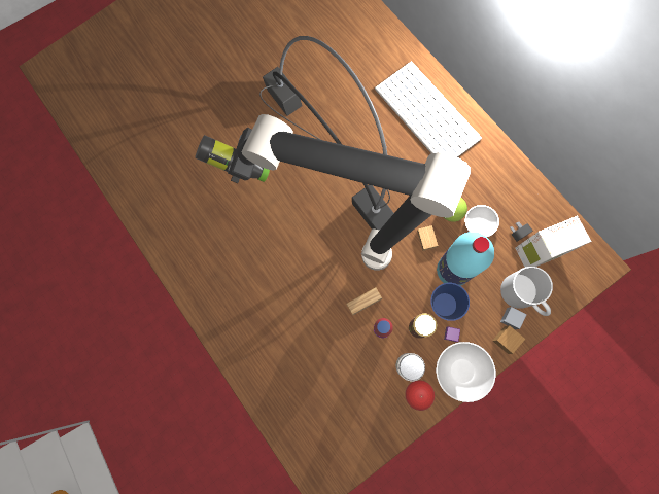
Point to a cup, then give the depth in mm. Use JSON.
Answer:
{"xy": [450, 302], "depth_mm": 1230}

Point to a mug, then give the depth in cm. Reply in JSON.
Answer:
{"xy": [528, 288], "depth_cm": 122.2}

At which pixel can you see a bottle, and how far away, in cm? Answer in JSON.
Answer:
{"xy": [465, 258], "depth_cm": 99.4}

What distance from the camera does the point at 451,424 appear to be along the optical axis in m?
1.862

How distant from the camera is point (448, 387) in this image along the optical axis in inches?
46.08

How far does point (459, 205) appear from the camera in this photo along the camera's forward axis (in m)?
1.221

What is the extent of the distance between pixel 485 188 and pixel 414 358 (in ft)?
1.633

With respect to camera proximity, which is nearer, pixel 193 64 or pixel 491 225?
pixel 491 225

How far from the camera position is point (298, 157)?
71.3 cm

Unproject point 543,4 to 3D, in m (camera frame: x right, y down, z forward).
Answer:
(0.478, -0.542, 1.083)

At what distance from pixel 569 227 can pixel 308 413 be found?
75.3 centimetres

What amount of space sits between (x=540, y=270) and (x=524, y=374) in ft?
2.978

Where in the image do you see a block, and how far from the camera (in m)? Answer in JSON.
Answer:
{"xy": [427, 238], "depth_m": 1.251}

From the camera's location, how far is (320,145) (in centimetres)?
69.7

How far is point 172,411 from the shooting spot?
1.952 metres

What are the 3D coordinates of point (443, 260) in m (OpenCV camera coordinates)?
(0.270, 0.033, 1.147)

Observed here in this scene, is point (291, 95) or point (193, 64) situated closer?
point (291, 95)

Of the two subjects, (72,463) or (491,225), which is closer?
(491,225)

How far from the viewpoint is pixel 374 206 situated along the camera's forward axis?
1.220m

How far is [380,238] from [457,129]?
1.650 ft

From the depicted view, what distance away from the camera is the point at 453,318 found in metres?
1.155
